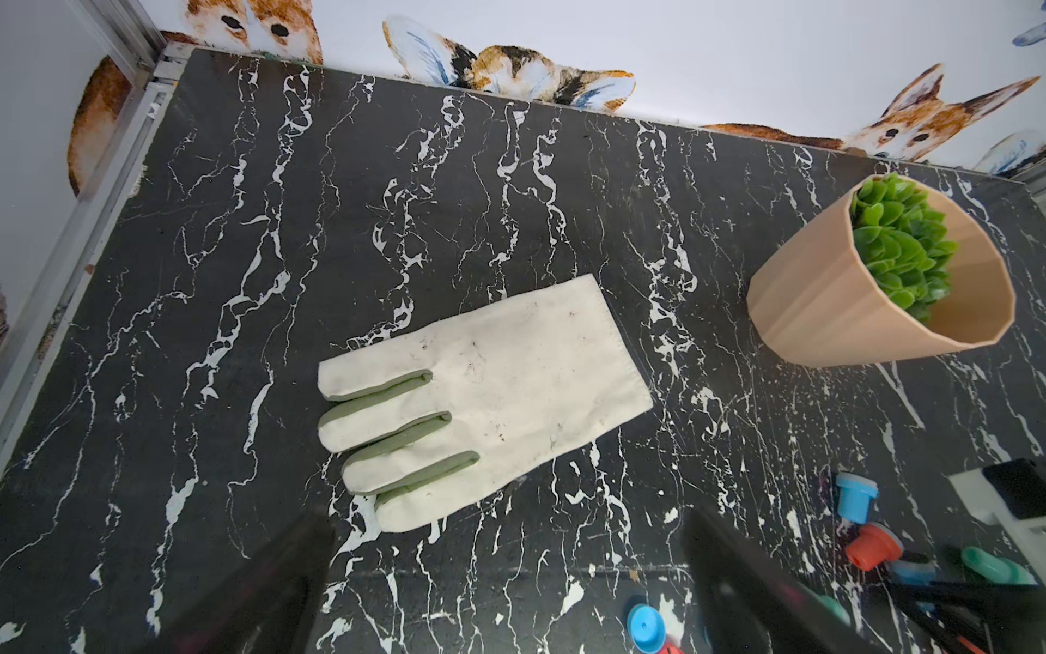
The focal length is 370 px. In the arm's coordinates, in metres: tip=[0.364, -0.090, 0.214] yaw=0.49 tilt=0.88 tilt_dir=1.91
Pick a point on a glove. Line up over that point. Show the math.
Glove: pixel (486, 397)
Where the gripper would land: (464, 499)
Offset right in the image ~ 0.014 m
Offset up in the image ~ 0.071 m
Image right, in the arm's axes = (cos(yaw), sin(yaw)) = (cos(0.49), sin(0.49)) = (0.882, 0.471)
Image up, in the arm's axes = (-sin(yaw), cos(yaw)) = (-0.471, 0.882)
Move = offset right * image right + offset up * image up = 0.014 * (0.882, 0.471) + 0.071 * (-0.471, 0.882) = (-0.021, 0.069) m
Goal = tip + move = (0.364, -0.090) + (-0.021, 0.069) = (0.343, -0.021) m
Distance to move = sqrt((-0.021)**2 + 0.069**2) = 0.072 m
Already lined up (within 0.02 m)? 0.072 >= 0.02, so no
